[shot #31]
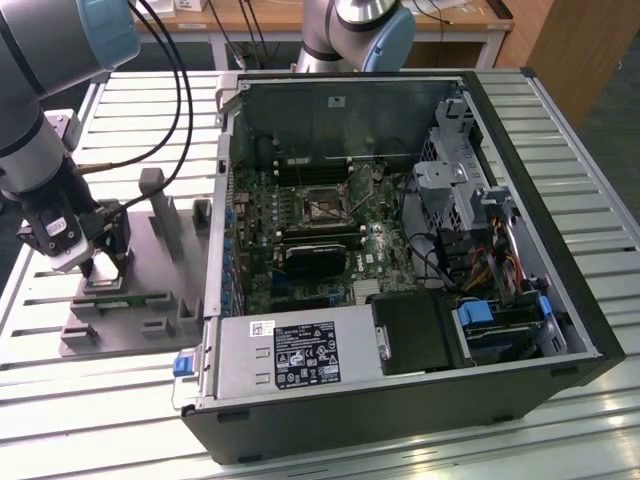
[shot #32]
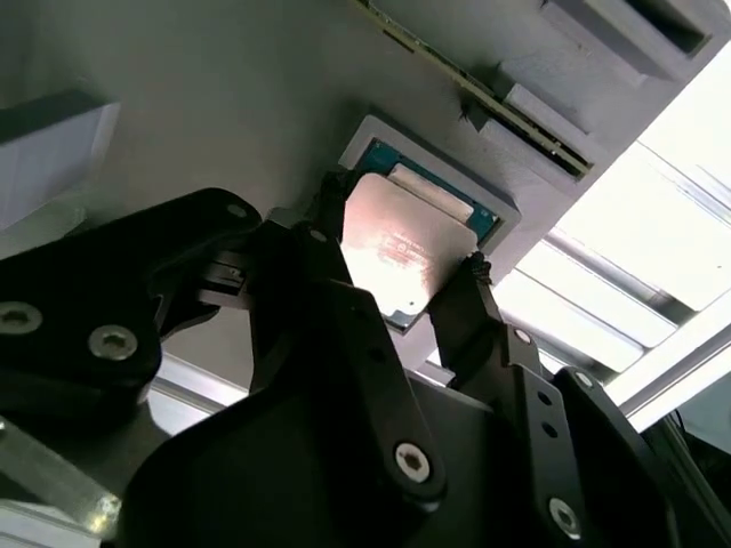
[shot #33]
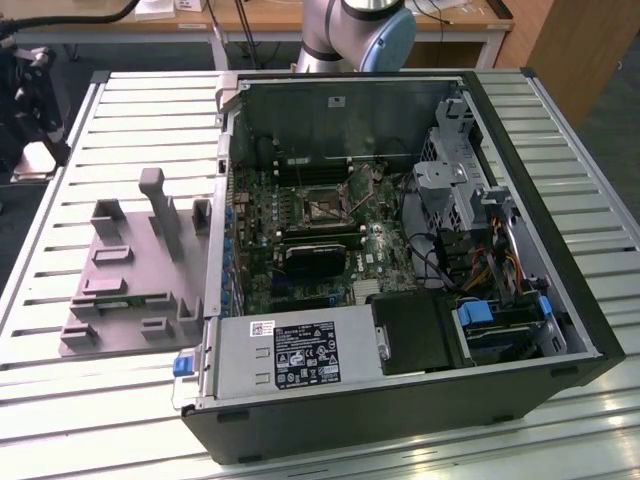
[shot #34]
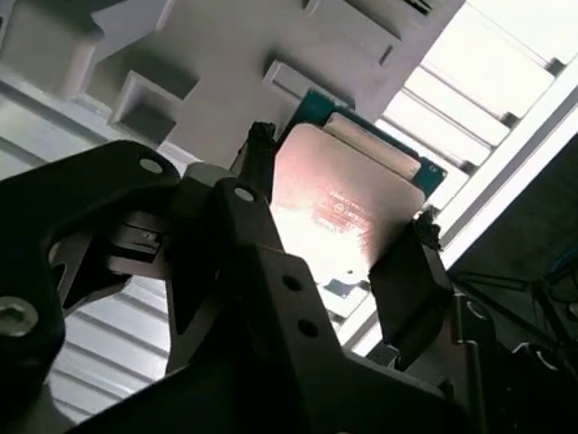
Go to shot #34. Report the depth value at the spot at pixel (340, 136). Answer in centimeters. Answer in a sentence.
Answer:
The distance from the camera to the spot at pixel (340, 136) comes out to 13.7 centimeters.
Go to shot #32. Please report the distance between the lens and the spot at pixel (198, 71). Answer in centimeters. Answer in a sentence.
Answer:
Relative to the camera, the spot at pixel (198, 71) sits at a depth of 13.5 centimeters.
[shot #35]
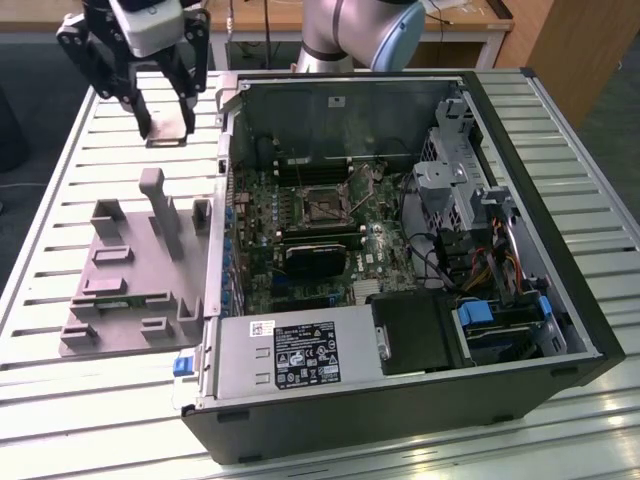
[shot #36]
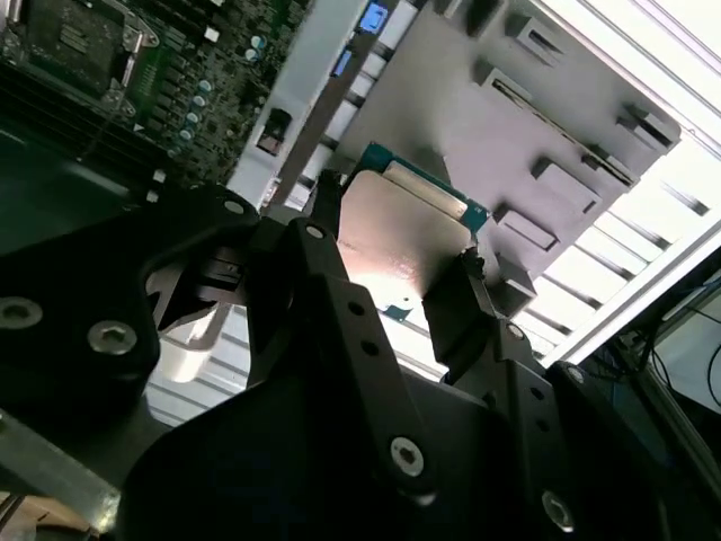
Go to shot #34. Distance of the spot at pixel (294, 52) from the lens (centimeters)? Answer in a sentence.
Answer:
Seen from the camera, the spot at pixel (294, 52) lies at a depth of 31.4 centimeters.
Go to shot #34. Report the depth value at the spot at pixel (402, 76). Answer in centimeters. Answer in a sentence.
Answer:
The spot at pixel (402, 76) sits 31.6 centimeters from the camera.
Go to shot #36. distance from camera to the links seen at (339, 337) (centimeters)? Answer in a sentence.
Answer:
The distance between the lens and the links seen at (339, 337) is 7.7 centimeters.
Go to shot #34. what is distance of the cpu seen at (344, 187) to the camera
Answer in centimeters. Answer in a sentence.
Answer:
The cpu seen at (344, 187) lies at roughly 14.5 centimeters from the camera.
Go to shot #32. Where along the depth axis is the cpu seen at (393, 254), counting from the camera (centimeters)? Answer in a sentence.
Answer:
The cpu seen at (393, 254) is at a depth of 14.5 centimeters.
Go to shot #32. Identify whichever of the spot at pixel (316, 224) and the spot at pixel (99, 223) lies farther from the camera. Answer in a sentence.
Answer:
Between the spot at pixel (316, 224) and the spot at pixel (99, 223), the object deeper in the scene is the spot at pixel (99, 223).
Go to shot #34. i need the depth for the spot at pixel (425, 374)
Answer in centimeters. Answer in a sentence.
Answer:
The spot at pixel (425, 374) has a depth from the camera of 10.7 centimeters.
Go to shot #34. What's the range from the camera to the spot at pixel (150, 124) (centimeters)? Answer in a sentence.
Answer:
Along the camera's viewing axis, the spot at pixel (150, 124) is 32.1 centimeters out.
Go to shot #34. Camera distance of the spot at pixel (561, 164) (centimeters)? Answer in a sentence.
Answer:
In camera coordinates, the spot at pixel (561, 164) has a depth of 121.5 centimeters.
